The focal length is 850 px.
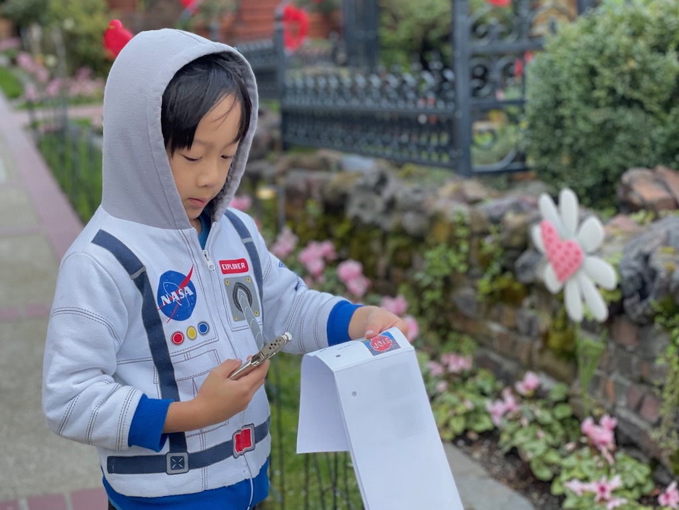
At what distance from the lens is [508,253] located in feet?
13.3

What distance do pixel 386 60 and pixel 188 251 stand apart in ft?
44.5

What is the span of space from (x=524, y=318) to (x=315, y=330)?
2307 mm

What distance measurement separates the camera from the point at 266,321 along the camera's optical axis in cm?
192

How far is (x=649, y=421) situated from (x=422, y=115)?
2938 mm

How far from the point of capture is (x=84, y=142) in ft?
28.6

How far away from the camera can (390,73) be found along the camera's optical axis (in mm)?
6574

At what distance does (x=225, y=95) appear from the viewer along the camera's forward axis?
1589 millimetres

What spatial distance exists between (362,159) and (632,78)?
2641 mm

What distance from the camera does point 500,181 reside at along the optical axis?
18.5ft

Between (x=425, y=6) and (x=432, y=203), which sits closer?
(x=432, y=203)

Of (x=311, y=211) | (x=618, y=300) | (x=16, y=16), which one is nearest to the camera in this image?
(x=618, y=300)

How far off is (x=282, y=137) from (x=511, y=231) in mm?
4147

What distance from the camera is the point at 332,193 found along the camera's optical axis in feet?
18.2

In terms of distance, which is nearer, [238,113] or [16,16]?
[238,113]

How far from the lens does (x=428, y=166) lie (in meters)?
5.70

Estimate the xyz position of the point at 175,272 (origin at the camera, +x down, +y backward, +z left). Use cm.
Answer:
(3, -161, 31)

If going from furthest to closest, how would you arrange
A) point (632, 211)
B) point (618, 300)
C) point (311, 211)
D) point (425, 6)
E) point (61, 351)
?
1. point (425, 6)
2. point (311, 211)
3. point (632, 211)
4. point (618, 300)
5. point (61, 351)

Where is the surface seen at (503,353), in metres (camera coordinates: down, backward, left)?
(0.48, -4.12, -0.79)

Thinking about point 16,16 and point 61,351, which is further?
point 16,16

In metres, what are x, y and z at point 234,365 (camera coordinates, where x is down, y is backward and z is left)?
(0.20, -1.51, 0.19)

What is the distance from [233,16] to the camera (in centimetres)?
1834

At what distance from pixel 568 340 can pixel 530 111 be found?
1564 millimetres
